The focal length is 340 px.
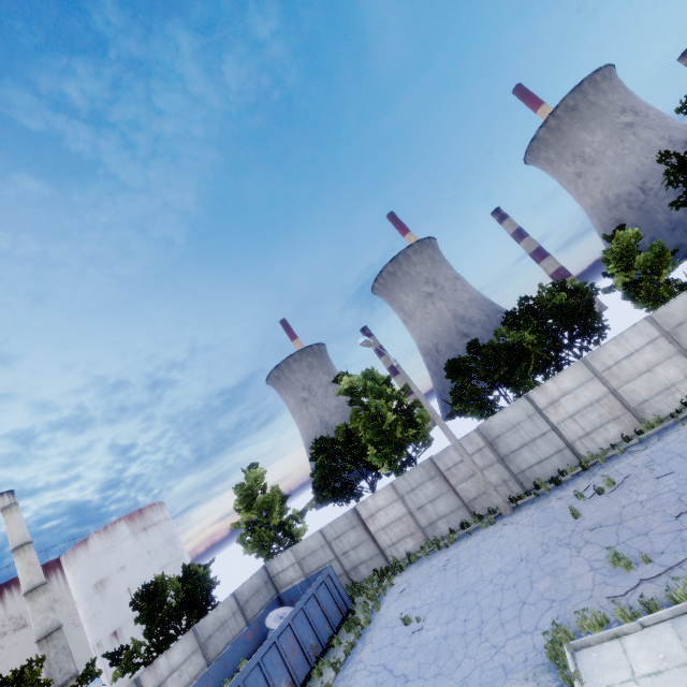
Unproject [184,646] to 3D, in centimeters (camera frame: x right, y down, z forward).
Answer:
(-803, 1528, 1731)

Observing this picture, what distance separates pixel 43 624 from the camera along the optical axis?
35.1m

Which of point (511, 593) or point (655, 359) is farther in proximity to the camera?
point (655, 359)

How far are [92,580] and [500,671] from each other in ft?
175

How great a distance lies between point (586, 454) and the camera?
15523 millimetres

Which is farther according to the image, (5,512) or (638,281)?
(5,512)

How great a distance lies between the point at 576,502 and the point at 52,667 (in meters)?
50.0

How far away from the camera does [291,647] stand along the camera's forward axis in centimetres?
1397

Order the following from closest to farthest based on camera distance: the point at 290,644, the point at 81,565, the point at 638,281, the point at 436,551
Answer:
the point at 290,644, the point at 436,551, the point at 638,281, the point at 81,565

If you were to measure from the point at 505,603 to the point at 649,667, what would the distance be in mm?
4621

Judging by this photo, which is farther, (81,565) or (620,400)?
(81,565)

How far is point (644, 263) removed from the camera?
1848 cm

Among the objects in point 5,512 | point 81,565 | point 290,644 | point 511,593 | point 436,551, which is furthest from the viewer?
point 81,565

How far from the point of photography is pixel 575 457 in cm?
1570

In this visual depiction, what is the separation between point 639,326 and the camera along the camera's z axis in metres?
14.8

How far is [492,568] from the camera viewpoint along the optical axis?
12586 mm

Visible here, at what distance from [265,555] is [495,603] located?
18831 mm

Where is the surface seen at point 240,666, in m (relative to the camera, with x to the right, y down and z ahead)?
(-4.68, 14.72, 15.67)

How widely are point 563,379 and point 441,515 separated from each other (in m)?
9.29

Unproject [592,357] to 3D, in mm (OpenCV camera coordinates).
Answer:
(11191, 653, 15469)

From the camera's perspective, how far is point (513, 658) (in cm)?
834

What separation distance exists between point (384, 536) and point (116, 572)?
139ft

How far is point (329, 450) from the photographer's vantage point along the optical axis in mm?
26062
